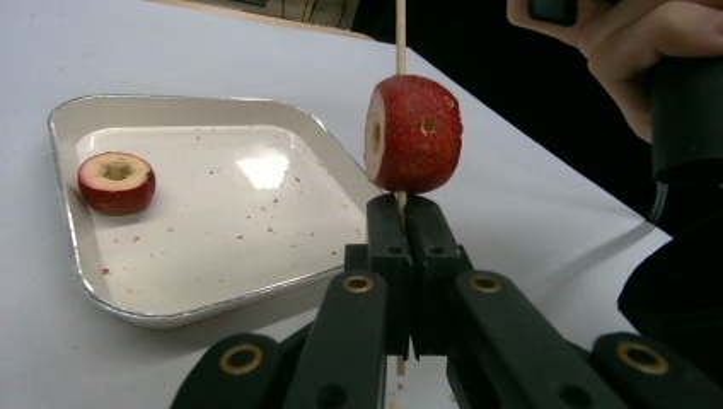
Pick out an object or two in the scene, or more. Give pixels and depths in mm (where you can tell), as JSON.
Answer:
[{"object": "skewer", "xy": [401, 33]}, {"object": "metal tray", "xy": [77, 230], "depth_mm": 138}]

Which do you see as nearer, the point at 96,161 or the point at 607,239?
the point at 96,161

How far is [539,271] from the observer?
0.250 metres

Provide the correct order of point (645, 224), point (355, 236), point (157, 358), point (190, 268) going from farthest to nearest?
point (645, 224) > point (355, 236) > point (190, 268) > point (157, 358)

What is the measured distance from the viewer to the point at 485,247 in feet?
0.820

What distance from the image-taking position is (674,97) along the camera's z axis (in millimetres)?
108

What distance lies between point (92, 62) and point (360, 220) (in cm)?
22.1

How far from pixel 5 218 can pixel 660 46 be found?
24.2 centimetres

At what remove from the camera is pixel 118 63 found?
10.49 inches

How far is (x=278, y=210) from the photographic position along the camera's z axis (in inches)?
8.01

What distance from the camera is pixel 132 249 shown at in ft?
0.510

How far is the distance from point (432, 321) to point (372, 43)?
1.799 ft

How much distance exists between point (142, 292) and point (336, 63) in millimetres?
351

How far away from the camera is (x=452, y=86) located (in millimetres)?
529

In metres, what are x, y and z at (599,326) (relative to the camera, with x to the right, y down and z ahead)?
(0.147, 0.075, 0.227)

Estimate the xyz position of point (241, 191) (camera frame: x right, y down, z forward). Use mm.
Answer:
(-67, -7, 205)

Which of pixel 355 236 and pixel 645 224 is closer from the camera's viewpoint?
pixel 355 236

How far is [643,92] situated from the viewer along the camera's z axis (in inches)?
4.83
